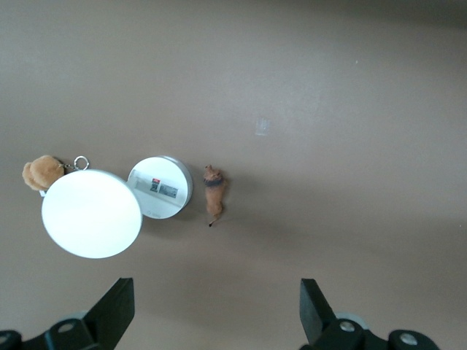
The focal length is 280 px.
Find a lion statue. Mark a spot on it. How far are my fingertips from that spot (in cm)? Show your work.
Where the fingertips would meet: at (218, 285), depth: about 16.4 cm
Lion statue: at (214, 195), depth: about 48.7 cm
Ahead = object depth - fingertip depth = 48.7 - 16.4 = 32.3 cm
Right of the fingertips: about -2.6 cm
Down from the fingertips: about -3.3 cm
Total distance = sqrt(ahead^2 + right^2 + down^2) = sqrt(32.3^2 + (-2.6)^2 + (-3.3)^2) = 32.6 cm
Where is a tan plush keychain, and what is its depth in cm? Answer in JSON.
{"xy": [44, 171], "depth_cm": 53.5}
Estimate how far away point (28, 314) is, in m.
0.64
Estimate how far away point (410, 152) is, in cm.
49.3
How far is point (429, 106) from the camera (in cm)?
47.8
